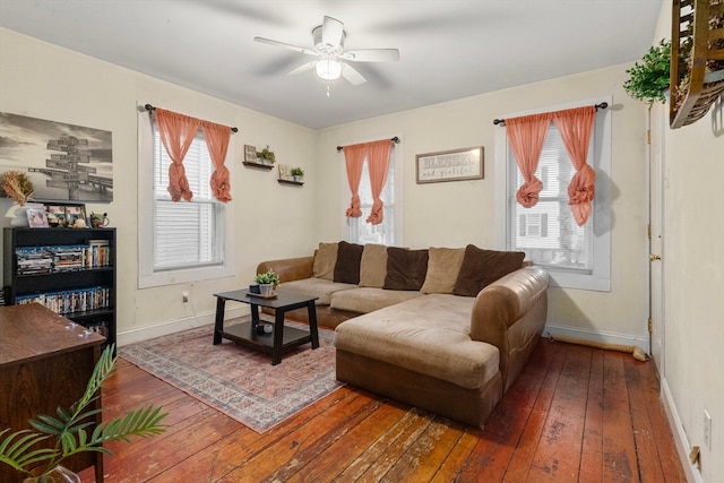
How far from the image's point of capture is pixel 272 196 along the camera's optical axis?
188 inches

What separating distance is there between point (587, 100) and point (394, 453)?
3539mm

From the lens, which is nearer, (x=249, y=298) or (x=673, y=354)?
(x=673, y=354)

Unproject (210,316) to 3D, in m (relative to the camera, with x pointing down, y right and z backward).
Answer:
(0.87, -1.75, -4.07)

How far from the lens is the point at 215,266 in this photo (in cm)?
417

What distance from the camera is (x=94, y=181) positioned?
317 centimetres

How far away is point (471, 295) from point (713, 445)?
7.00 feet

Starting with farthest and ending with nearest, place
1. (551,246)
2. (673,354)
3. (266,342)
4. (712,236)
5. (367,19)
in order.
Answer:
(551,246) → (266,342) → (367,19) → (673,354) → (712,236)

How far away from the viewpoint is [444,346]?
6.73 feet

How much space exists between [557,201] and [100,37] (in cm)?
433

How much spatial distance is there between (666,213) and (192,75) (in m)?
4.11

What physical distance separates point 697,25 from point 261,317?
4.24 m

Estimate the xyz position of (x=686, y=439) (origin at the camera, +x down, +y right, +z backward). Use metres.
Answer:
(0.94, 1.54, -1.67)

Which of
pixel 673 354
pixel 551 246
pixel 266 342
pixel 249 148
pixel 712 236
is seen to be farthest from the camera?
pixel 249 148

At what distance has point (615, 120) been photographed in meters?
3.26

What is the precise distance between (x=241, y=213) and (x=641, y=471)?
4201 millimetres

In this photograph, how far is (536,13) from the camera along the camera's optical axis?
2.48 meters

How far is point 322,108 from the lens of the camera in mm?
4434

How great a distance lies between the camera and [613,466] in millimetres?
1677

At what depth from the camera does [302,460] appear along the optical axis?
67.4 inches

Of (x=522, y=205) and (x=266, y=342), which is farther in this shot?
(x=522, y=205)

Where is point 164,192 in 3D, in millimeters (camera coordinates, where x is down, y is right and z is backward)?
(-515, -2089, -3719)
